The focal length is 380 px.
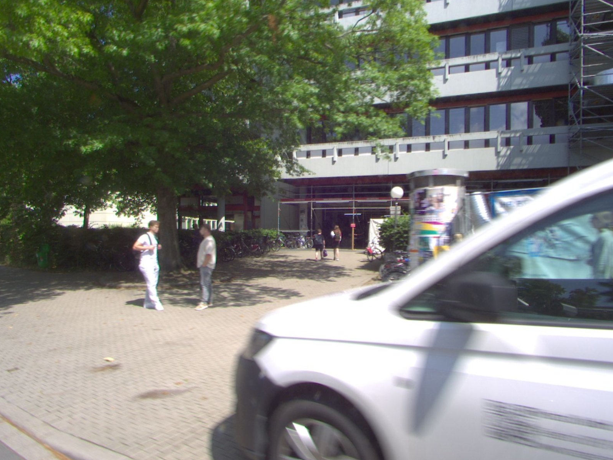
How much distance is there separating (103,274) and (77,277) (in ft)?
2.58

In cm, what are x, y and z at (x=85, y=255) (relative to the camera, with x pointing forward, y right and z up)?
(1648, -941, -106)

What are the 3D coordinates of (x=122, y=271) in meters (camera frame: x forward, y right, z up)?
(14.46, -6.92, -1.52)

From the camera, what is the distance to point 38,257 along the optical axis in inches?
682

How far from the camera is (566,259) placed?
1351 mm

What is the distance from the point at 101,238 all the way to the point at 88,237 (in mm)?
1021

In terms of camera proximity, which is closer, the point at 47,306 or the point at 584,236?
the point at 584,236

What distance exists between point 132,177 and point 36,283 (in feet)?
13.4

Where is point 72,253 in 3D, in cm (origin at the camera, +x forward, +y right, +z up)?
(1626, -981, -95)

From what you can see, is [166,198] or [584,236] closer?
[584,236]

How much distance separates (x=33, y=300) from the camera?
28.9 feet

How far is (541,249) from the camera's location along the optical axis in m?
1.40

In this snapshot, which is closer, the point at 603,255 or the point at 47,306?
the point at 603,255

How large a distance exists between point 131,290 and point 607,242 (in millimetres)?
10255

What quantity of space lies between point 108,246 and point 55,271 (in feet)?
12.9

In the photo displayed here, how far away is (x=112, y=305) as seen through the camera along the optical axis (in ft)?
26.6

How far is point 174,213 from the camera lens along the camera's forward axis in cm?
1213

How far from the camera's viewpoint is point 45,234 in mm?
16652

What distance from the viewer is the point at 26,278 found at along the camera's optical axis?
12.4 meters

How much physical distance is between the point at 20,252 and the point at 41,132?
1229 cm

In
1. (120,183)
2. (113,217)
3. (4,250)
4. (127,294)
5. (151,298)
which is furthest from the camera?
(113,217)

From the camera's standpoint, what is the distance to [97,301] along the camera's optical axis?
848 centimetres

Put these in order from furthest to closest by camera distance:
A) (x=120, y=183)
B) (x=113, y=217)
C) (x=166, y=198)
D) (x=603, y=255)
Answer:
(x=113, y=217)
(x=166, y=198)
(x=120, y=183)
(x=603, y=255)
